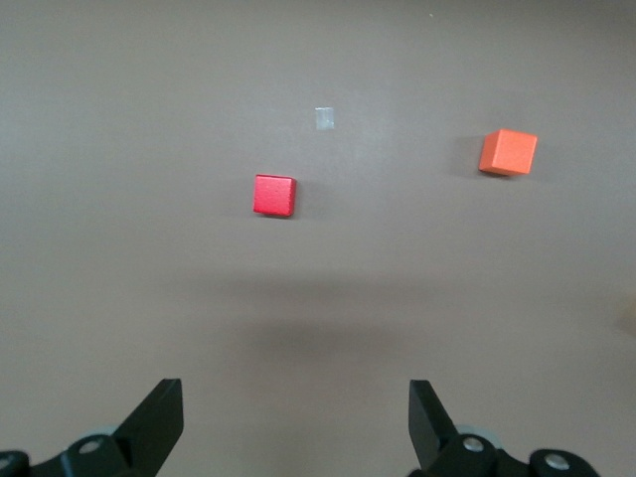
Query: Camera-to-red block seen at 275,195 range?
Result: The red block seen at 275,195 sits about 50.2 cm away.
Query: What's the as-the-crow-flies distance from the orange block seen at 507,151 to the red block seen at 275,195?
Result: Close to 30.0 cm.
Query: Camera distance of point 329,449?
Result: Roughly 59.4 cm from the viewpoint.
